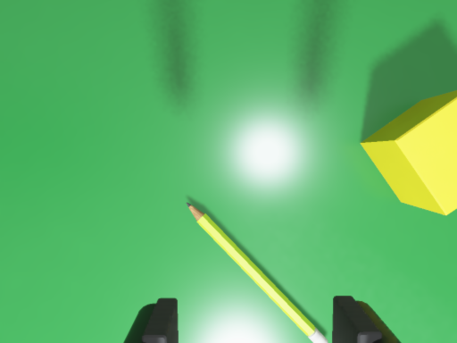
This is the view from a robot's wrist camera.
The cube lies to the gripper's right.
Before approaching the spot at pixel [137, 49], the arm must first move sixty-six millimetres left and one hundred twenty millimetres up.
Looking down the gripper's axis, the fingertips are behind the cube by fifty-one millimetres.
Pointing the fingers straight at the spot at pixel [227, 22] calls for a shift of nine millimetres left and one hundred thirty-six millimetres up.
The forward offset of the pencil from the gripper's fingertips along the gripper's axis is eighty-eight millimetres.
The gripper's remaining advance to be level with the spot at pixel [78, 257] is ninety-nine millimetres.
Depth-wise, along the approach, the spot at pixel [137, 49] lies in front of the fingers by one hundred five millimetres.
Laterally, the pencil lies away from the gripper tips by ten millimetres right.
